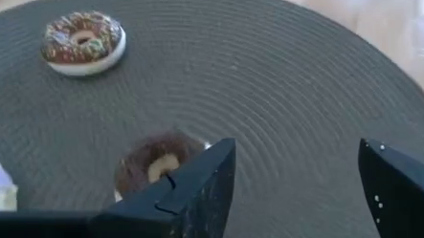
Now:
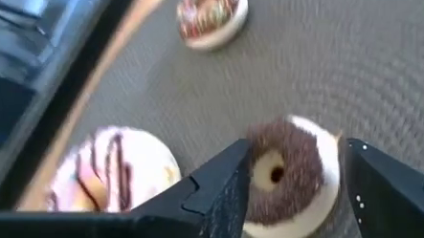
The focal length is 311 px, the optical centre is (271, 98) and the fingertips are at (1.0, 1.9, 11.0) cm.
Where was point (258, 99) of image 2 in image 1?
[125, 132]
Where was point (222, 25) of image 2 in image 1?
[100, 58]
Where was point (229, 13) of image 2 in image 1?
[108, 49]
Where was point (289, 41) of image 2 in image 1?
[159, 87]
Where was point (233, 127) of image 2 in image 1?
[91, 155]
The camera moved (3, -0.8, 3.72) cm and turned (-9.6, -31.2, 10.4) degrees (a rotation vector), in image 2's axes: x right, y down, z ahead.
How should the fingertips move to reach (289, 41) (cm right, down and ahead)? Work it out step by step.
Same point in image 1: (159, 87)
Lens distortion: small
Without the rotation = (159, 87) rotated by (9.6, 31.2, -10.4) degrees = (328, 39)
Shift in x = 328 − 289 = 39 px
Pixels from centre = 328 − 271 = 57 px
Depth = (focal length × move right − pixels from centre × move ahead) / shift = (311 × 3 − 57 × 3.72) / 39 = (933 − 212.04) / 39 = 720.96 / 39 = 18.5 cm
Right of the camera = (x − centre x) × depth / focal length = (289 − 271) × 18.5 / 311 = 1.1 cm
Down from the camera = (y − centre y) × depth / focal length = (41 − 98) × 18.5 / 311 = -3.4 cm
Offset = (right, down, depth) − fingertips = (1.1, -3.4, 18.5) − (1.0, 1.9, 11.0) = (0.1, -5.3, 7.5) cm
Is that point where the fingertips would close? no
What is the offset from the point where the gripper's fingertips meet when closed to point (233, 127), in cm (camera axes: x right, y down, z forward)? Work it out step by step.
Same point in image 1: (91, 155)
Lens distortion: small
Without the rotation = (91, 155) rotated by (9.6, 31.2, -10.4) degrees = (285, 110)
Shift in x = 285 − 233 = 52 px
Pixels from centre = 285 − 271 = 14 px
Depth = (focal length × move right − pixels from centre × move ahead) / shift = (311 × 3 − 14 × 3.72) / 52 = (933 − 52.08) / 52 = 880.92 / 52 = 16.9 cm
Right of the camera = (x − centre x) × depth / focal length = (233 − 271) × 16.9 / 311 = -2.1 cm
Down from the camera = (y − centre y) × depth / focal length = (127 − 98) × 16.9 / 311 = 1.6 cm
Offset = (right, down, depth) − fingertips = (-2.1, 1.6, 16.9) − (1.0, 1.9, 11.0) = (-3.1, -0.3, 5.9) cm
Is that point where the fingertips would close? no
